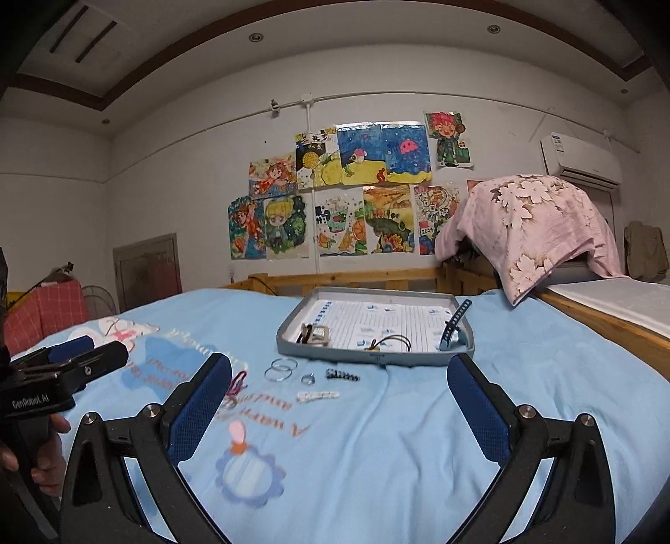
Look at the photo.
How far away does the spot at pixel [372, 470] sit from the point where this was shot? -> ~7 in.
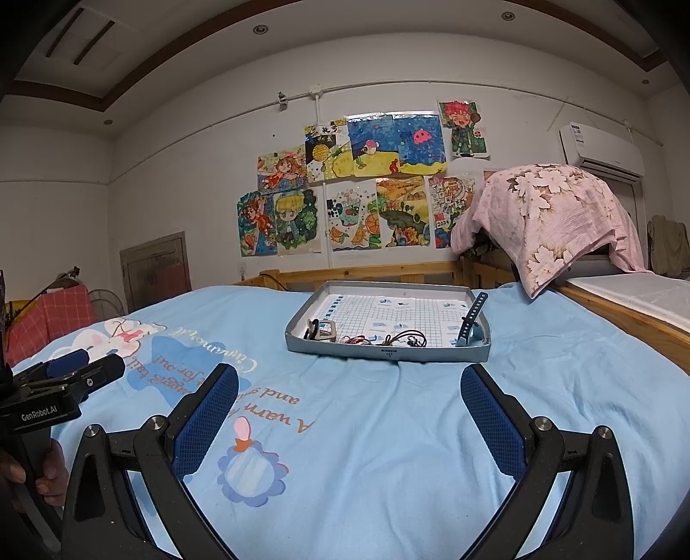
How far away does the spot at pixel [473, 112] sit from the point where this was shot? -> ~44 in.
